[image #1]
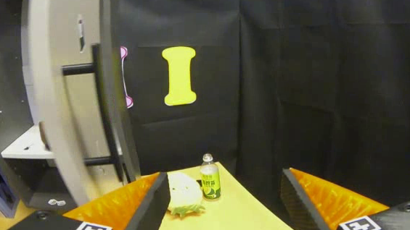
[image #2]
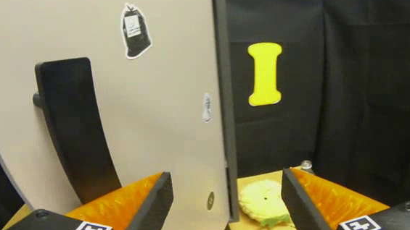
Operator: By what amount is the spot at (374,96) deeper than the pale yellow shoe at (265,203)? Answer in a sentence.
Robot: The camera's distance to the spot at (374,96) is greater than its distance to the pale yellow shoe at (265,203) by 14.2 centimeters.
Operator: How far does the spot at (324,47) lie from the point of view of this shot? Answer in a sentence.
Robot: As far as I can tell, the spot at (324,47) is 94.7 centimeters from the camera.
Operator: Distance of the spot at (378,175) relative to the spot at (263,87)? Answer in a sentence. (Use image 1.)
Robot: distance from the spot at (263,87) to the spot at (378,175) is roughly 67.1 centimeters
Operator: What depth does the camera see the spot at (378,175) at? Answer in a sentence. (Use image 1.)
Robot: The spot at (378,175) appears at a camera distance of 61.9 centimeters.
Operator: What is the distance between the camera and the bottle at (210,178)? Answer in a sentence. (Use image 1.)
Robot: The bottle at (210,178) sits 71.4 centimeters from the camera.
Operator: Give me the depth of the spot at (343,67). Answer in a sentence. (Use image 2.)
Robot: The photo places the spot at (343,67) at a depth of 89.4 centimeters.
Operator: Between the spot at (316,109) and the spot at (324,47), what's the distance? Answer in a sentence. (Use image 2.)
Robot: The straight-line distance between the spot at (316,109) and the spot at (324,47) is 33.4 centimeters.
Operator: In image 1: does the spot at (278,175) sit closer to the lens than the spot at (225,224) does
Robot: no
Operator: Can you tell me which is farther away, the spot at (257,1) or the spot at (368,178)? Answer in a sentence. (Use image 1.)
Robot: As for the spot at (257,1) and the spot at (368,178), the farther away is the spot at (257,1).
